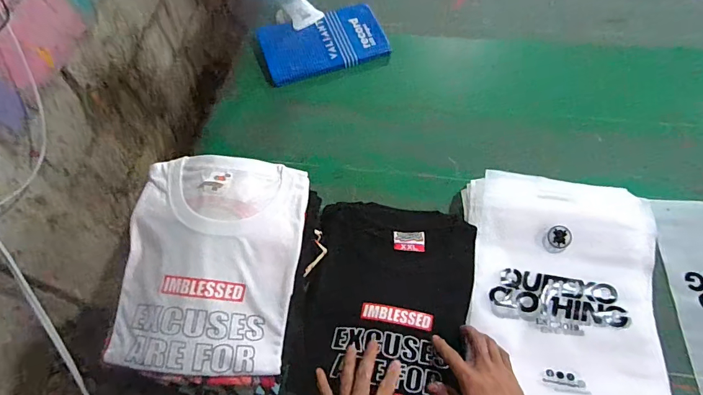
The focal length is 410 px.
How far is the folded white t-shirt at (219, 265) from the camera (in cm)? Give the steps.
Edges: (227, 156), (190, 376)
Physical span ≈ 29.3 cm
Apparent span = √((227 - 190)² + (376 - 156)²) = 223 px
Distance = focal length × physical span / apparent span = 410 × 29.3 / 223 = 53.9 cm
